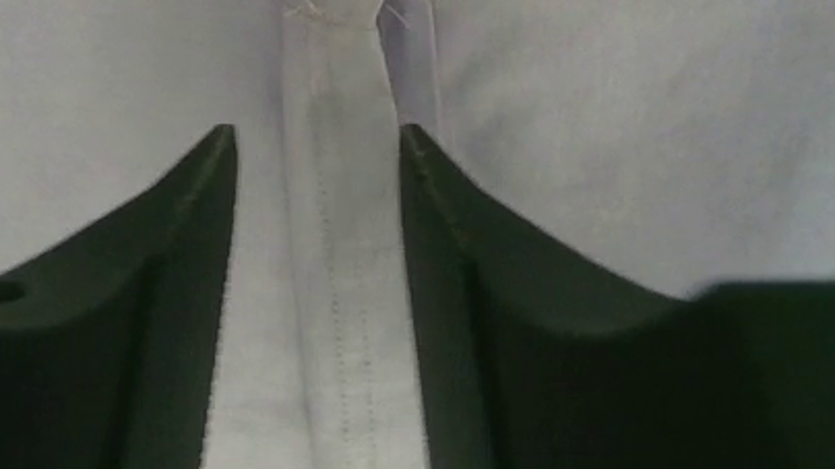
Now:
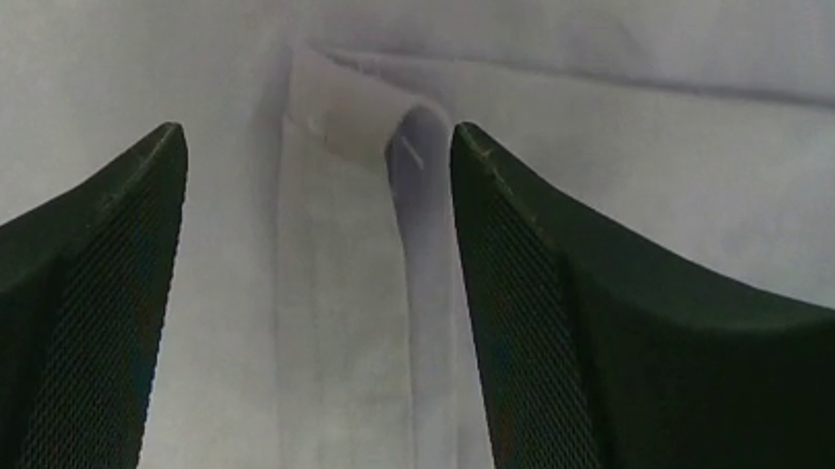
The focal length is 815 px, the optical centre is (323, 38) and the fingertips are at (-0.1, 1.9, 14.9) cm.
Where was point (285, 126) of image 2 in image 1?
[285, 13]
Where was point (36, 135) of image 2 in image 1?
[56, 47]
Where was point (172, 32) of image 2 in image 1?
out of view
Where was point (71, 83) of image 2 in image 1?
out of view
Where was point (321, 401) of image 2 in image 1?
[331, 261]
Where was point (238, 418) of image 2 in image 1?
[259, 289]
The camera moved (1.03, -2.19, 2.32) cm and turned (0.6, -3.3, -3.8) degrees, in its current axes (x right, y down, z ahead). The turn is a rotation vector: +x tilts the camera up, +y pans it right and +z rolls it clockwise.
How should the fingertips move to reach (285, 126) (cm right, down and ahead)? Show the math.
In image 1: (285, 13)
Lens distortion: small
Without the rotation = (285, 13) rotated by (-0.6, 3.3, 3.8) degrees = (333, 21)
Parallax in y = 21 − 126 = -105 px
Pixels from centre = 21 − 38 = -17 px
Depth = (focal length × move down − pixels from centre × move ahead) ÷ parallax = (815 × (-2.19) − (-17) × 2.32) ÷ (-105) = (-1784.85 − (-39.44)) ÷ (-105) = -1745.41 ÷ (-105) = 16.6 cm
Right of the camera = (x − centre x) × depth ÷ focal length = (285 − 323) × 16.6 ÷ 815 = -0.8 cm
Down from the camera = (y − centre y) × depth ÷ focal length = (126 − 38) × 16.6 ÷ 815 = 1.8 cm
Offset = (right, down, depth) − fingertips = (-0.8, 1.8, 16.6) − (-0.1, 1.9, 14.9) = (-0.7, -0.1, 1.7) cm
Between the fingers? maybe
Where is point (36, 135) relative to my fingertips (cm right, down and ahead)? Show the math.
In image 1: (56, 47)
Lens distortion: small
Without the rotation = (56, 47) rotated by (-0.6, 3.3, 3.8) degrees = (107, 39)
Parallax in y = 39 − 135 = -96 px
Pixels from centre = 39 − 38 = 1 px
Depth = (focal length × move down − pixels from centre × move ahead) ÷ parallax = (815 × (-2.19) − 1 × 2.32) ÷ (-96) = (-1784.85 − 2.32) ÷ (-96) = -1787.17 ÷ (-96) = 18.6 cm
Right of the camera = (x − centre x) × depth ÷ focal length = (36 − 323) × 18.6 ÷ 815 = -6.5 cm
Down from the camera = (y − centre y) × depth ÷ focal length = (135 − 38) × 18.6 ÷ 815 = 2.2 cm
Offset = (right, down, depth) − fingertips = (-6.5, 2.2, 18.6) − (-0.1, 1.9, 14.9) = (-6.4, 0.3, 3.7) cm
Between the fingers? no
